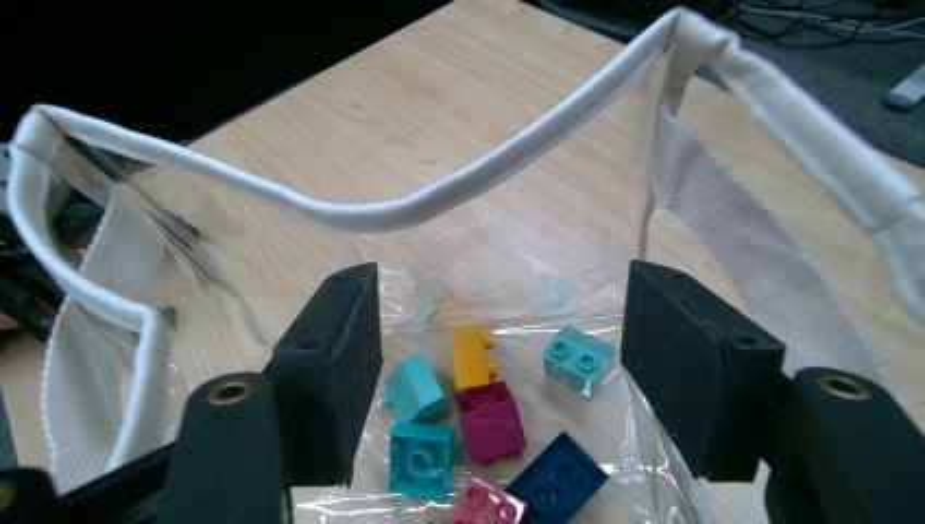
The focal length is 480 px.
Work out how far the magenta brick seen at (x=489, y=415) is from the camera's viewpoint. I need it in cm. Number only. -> 25.3
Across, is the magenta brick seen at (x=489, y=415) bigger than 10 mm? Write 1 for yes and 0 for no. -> 1
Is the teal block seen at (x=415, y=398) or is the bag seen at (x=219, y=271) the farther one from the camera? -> bag
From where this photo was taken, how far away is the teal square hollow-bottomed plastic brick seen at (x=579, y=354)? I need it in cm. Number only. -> 26.6
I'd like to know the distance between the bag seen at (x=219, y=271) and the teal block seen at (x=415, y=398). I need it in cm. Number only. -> 20.8
